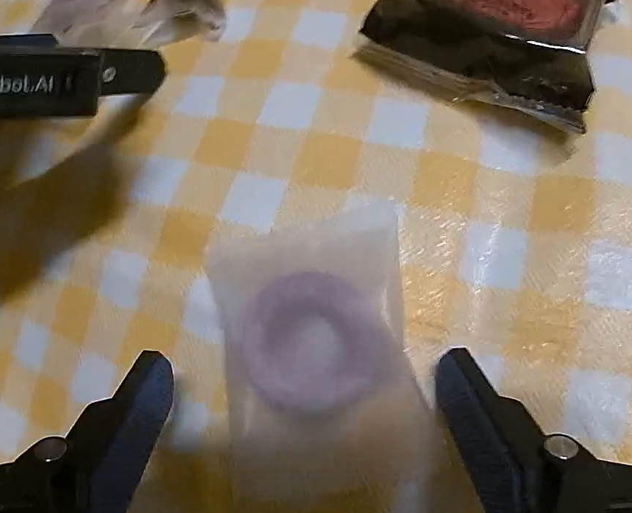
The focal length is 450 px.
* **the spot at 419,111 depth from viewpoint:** 137 millimeters.
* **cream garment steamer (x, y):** Not in view.
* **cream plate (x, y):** Not in this picture.
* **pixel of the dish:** Not in frame.
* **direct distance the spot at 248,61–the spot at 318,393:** 121 millimeters.
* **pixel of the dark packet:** 495,13
